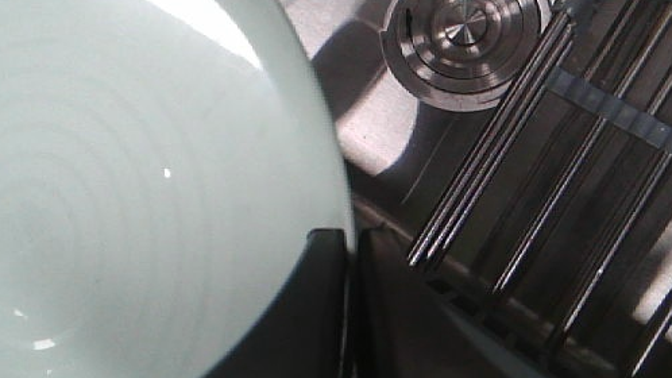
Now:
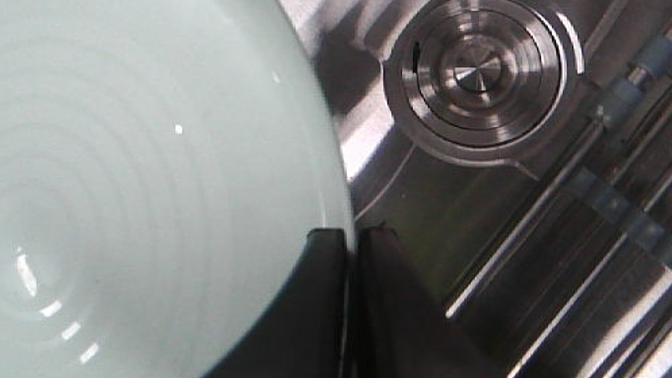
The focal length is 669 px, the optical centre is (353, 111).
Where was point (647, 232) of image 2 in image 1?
[622, 115]
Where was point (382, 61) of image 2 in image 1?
[380, 32]
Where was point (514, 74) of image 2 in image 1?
[499, 23]
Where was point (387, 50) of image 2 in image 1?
[385, 22]
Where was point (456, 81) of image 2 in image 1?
[448, 39]
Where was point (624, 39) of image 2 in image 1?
out of view
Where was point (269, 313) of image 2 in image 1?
on the gripper
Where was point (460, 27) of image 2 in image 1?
out of view
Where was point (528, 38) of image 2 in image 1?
out of view
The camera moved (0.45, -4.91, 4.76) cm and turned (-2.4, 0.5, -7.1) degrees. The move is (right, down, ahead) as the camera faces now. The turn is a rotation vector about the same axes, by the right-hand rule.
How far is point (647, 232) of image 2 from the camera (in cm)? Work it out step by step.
Same point in image 1: (622, 115)
Lens distortion: small
Corrected for the turn = (622, 115) rotated by (2.4, -0.5, 7.1) degrees = (614, 120)
Shift in y = 120 - 232 = -112 px
Pixels from centre = 120 - 111 = 9 px
Depth = (focal length * move down - pixels from centre * move ahead) / shift = (669 * (-4.91) - 9 * 4.76) / (-112) = (-3284.79 - 42.84) / (-112) = -3327.63 / (-112) = 29.7 cm
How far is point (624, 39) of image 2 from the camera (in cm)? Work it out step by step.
Same point in image 1: out of view, so can't triangulate
Estimated depth ≈ 45.5 cm
